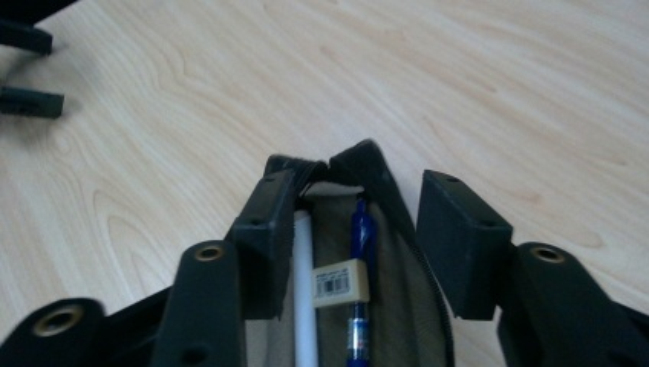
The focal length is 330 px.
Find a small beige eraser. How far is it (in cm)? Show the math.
Location: (339, 279)
Edge pixels: (313, 286), (366, 279)
Apparent size = √((366 - 313)² + (286 - 279)²) = 53 px
Physical size ≈ 3.2 cm
Distance = focal length · physical size / apparent size = 330 · 3.2 / 53 = 19.9 cm
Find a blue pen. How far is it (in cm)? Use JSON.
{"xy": [363, 227], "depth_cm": 21.4}
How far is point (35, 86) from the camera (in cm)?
32.1
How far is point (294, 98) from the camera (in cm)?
28.0
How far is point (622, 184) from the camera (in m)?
0.219
